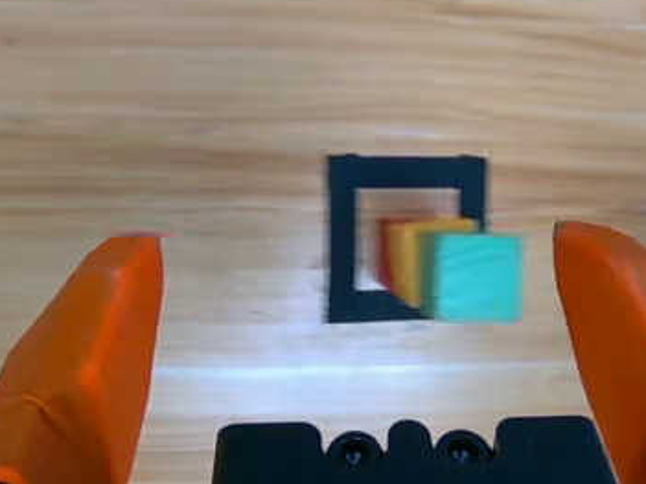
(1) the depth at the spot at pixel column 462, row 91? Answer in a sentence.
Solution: The camera sees the spot at pixel column 462, row 91 at a depth of 44.7 centimetres.
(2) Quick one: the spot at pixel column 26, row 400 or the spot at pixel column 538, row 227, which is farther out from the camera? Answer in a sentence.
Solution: Of the two, the spot at pixel column 538, row 227 and the spot at pixel column 26, row 400, the farther is the spot at pixel column 538, row 227.
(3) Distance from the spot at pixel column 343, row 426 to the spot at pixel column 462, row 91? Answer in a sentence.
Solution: The actual distance between the spot at pixel column 462, row 91 and the spot at pixel column 343, row 426 is close to 22.0 centimetres.
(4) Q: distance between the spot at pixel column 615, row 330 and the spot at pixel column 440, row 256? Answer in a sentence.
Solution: As the crow flies, the spot at pixel column 615, row 330 to the spot at pixel column 440, row 256 is 25.2 centimetres.
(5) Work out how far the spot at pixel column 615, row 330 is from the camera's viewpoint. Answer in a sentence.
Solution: From the lens, the spot at pixel column 615, row 330 is about 11.8 centimetres away.
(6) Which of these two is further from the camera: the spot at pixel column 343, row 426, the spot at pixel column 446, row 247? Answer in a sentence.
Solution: Between the spot at pixel column 446, row 247 and the spot at pixel column 343, row 426, the one that lies farther from the camera is the spot at pixel column 343, row 426.
